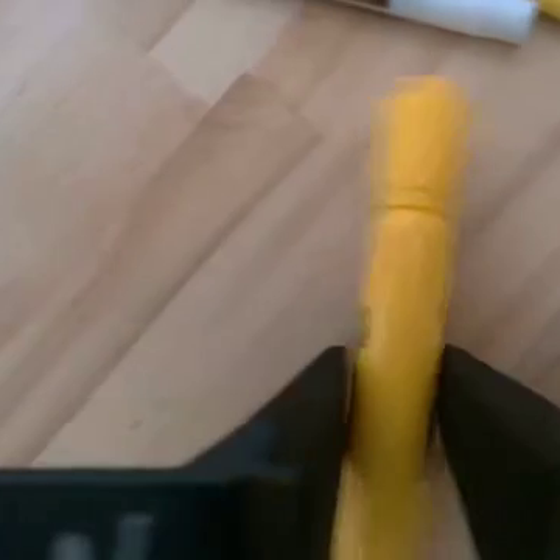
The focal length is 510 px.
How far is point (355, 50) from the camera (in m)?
0.106
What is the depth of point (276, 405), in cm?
7.7
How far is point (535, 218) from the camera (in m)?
0.099
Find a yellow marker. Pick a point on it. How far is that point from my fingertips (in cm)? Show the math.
Where the fingertips would meet: at (396, 373), depth: about 11.0 cm
Yellow marker: at (423, 119), depth: about 8.6 cm
Forward = object depth - fingertip depth = 8.6 - 11.0 = -2.4 cm
Right of the fingertips: about 0.3 cm
Down from the fingertips: about -4.7 cm
Total distance = sqrt(forward^2 + right^2 + down^2) = sqrt((-2.4)^2 + 0.3^2 + (-4.7)^2) = 5.3 cm
